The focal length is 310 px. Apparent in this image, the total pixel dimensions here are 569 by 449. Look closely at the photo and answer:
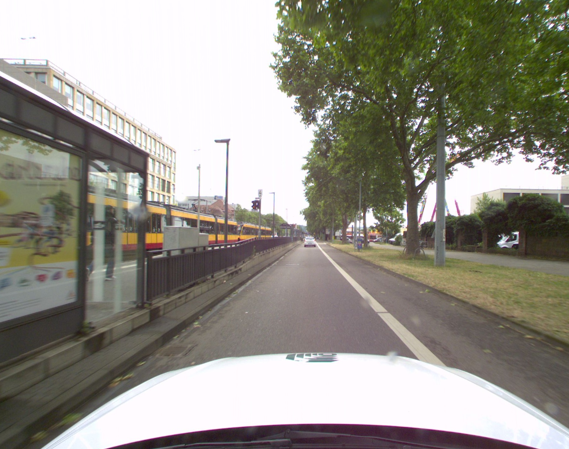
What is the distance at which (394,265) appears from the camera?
14506 mm

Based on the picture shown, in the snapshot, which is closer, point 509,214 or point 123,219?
point 123,219

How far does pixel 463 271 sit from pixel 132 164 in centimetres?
1246

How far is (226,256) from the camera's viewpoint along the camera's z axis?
34.7ft

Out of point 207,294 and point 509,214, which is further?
point 509,214

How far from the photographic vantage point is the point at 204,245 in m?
8.60

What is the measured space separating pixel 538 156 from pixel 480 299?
55.8 ft

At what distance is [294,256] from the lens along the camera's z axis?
24887mm

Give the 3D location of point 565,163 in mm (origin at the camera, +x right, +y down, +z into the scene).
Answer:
(15212, -3237, 15833)

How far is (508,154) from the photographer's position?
18.4 metres

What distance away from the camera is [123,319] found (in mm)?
4647

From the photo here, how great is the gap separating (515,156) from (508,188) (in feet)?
217

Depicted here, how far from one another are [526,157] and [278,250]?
18.6 meters

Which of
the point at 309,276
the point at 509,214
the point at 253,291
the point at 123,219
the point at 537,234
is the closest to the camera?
the point at 123,219

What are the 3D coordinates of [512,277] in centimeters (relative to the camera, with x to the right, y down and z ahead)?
(799, 183, 1025)

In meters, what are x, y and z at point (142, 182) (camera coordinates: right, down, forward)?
(-2.36, -0.68, 5.42)

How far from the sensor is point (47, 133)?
11.4 ft

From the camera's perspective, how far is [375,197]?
34038mm

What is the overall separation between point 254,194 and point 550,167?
59.6ft

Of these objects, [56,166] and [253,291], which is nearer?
[56,166]

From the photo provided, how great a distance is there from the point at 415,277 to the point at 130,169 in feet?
28.6

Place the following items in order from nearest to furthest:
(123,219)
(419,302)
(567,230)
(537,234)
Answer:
(123,219), (419,302), (567,230), (537,234)

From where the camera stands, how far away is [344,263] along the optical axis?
17.7 m
